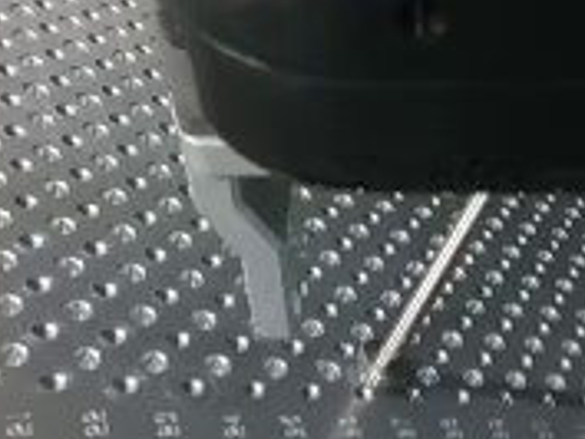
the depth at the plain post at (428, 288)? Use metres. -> Roughly 0.317 metres.
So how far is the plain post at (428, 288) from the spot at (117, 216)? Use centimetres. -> Roughly 11.3 centimetres.
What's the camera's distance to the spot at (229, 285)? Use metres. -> Roughly 0.350 metres.
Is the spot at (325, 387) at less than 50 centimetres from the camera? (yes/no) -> Yes.
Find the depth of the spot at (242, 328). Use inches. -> Roughly 13.2 inches.
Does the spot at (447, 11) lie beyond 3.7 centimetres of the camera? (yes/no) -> Yes.
